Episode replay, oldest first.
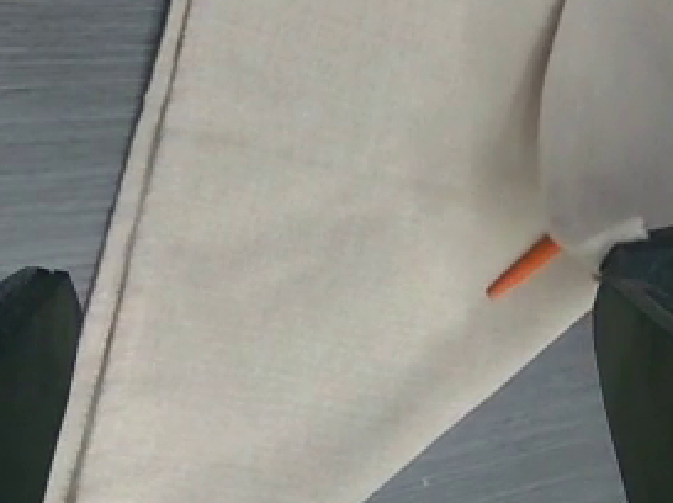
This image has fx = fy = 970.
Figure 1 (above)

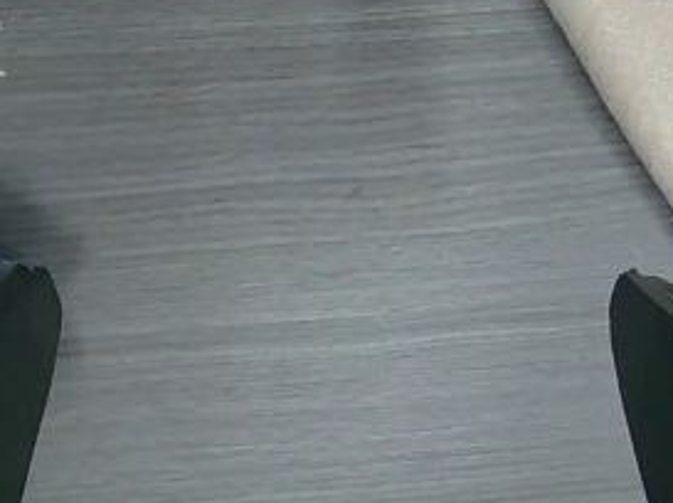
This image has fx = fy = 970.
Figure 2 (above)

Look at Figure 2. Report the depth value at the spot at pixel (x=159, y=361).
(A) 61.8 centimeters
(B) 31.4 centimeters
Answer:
B
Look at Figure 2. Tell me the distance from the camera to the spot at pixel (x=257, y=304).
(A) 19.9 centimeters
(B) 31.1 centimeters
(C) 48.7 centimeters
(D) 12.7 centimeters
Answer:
B
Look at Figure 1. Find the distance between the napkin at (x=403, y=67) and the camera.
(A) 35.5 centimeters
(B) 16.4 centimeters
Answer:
A
